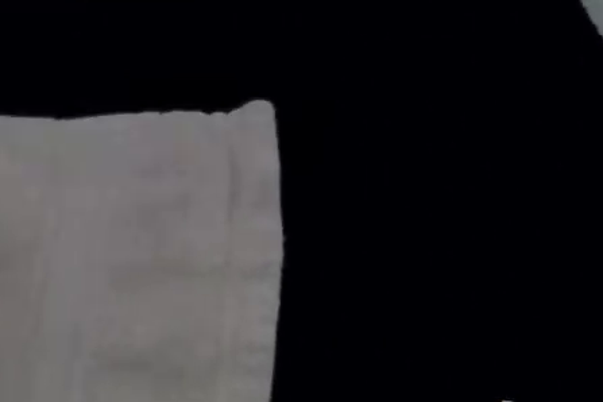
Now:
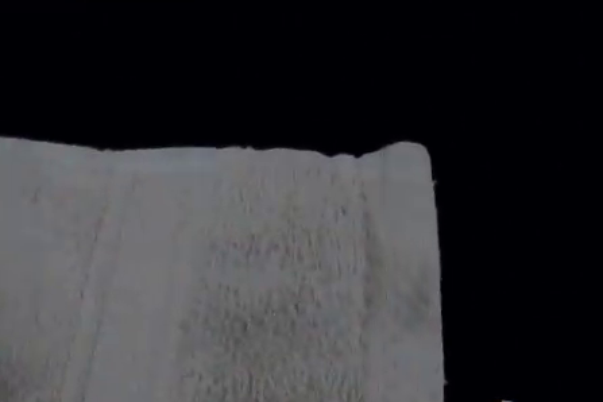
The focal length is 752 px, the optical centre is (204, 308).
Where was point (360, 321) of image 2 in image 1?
[228, 206]
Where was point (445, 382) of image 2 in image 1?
[285, 238]
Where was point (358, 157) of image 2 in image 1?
[227, 113]
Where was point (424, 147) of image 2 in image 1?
[272, 103]
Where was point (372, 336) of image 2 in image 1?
[236, 214]
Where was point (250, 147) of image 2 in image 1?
[157, 112]
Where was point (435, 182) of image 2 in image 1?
[279, 124]
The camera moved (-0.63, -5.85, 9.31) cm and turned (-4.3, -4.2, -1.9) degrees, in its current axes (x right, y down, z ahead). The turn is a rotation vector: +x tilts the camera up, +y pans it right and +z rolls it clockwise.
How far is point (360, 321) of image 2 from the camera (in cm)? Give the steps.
Same point in image 1: (228, 206)
Lens distortion: small
With the camera's turn undone = (228, 206) rotated by (4.3, 4.2, 1.9) degrees = (288, 149)
Disparity in y = 149 - 321 = -172 px
Pixels from centre = 149 - 308 = -159 px
Depth = (focal length × move down - pixels from centre × move ahead) / disparity = (752 × (-5.85) - (-159) × 9.31) / (-172) = (-4399.2 - (-1480.29)) / (-172) = -2918.91 / (-172) = 17.0 cm
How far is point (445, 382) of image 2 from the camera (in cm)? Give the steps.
Same point in image 1: (285, 238)
Lens distortion: too large to triangulate
Depth by eye ≈ 16.0 cm
